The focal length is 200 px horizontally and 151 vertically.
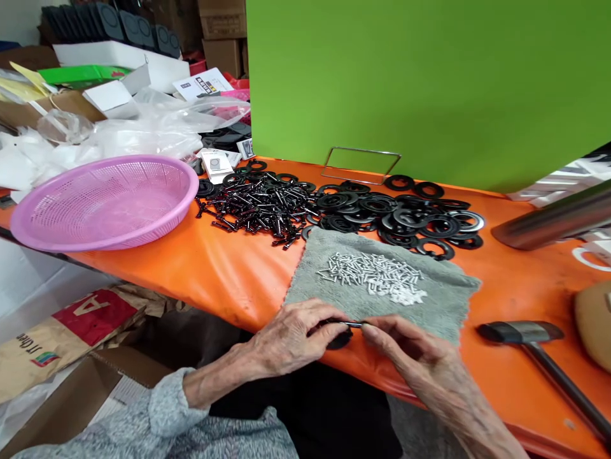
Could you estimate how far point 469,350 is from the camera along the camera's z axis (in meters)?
0.331

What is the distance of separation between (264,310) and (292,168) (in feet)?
1.502

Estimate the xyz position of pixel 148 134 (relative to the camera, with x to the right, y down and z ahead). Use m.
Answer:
(-0.378, -0.314, 0.398)

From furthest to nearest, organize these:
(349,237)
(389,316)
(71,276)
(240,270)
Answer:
1. (71,276)
2. (349,237)
3. (240,270)
4. (389,316)

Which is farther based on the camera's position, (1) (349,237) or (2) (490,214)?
(2) (490,214)

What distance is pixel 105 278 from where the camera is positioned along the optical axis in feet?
1.745

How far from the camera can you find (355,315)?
32.1 cm

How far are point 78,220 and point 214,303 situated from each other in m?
0.401

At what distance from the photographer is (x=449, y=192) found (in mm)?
567

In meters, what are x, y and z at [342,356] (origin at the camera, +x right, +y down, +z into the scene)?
(0.042, 0.217, 0.284)

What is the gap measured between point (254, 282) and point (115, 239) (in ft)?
0.763

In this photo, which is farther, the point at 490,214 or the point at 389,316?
the point at 490,214

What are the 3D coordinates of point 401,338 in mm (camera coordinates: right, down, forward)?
(107, 173, 283)

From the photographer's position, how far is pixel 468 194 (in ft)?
1.888

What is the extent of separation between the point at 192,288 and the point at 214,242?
0.116m

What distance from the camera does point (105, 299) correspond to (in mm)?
463

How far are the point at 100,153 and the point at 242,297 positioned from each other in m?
0.575

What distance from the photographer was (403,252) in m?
0.398

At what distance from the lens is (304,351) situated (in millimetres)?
208

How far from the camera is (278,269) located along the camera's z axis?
34.4 centimetres

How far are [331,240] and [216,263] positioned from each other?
0.707 feet

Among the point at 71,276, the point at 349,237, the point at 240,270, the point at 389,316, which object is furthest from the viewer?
the point at 71,276

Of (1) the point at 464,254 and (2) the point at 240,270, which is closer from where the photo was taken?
(2) the point at 240,270
